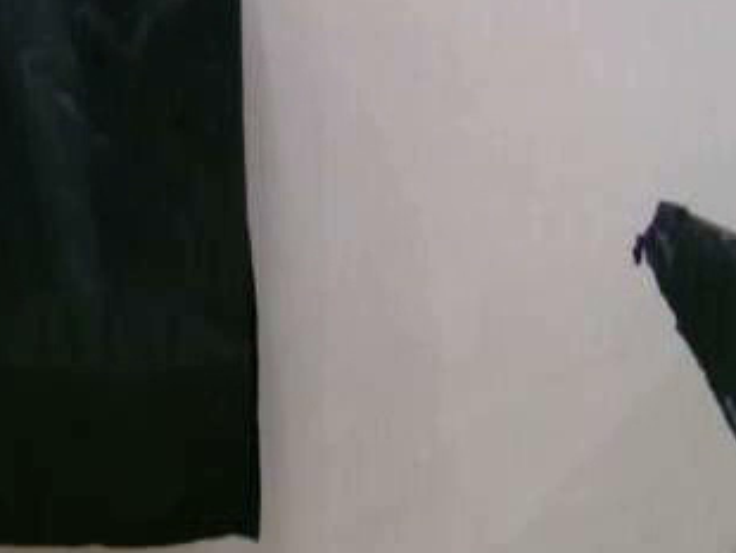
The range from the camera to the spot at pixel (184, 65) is 0.408 m.
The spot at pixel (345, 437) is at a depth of 0.561 m.
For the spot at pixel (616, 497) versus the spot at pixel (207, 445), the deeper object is the spot at pixel (616, 497).
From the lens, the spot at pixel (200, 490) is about 0.481 m away.
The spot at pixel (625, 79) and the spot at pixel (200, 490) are 0.333 m apart.
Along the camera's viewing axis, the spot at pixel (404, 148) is 0.509 m out.
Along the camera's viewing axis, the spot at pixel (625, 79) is 0.521 m out.
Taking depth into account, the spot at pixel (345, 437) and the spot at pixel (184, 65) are 0.244 m apart.
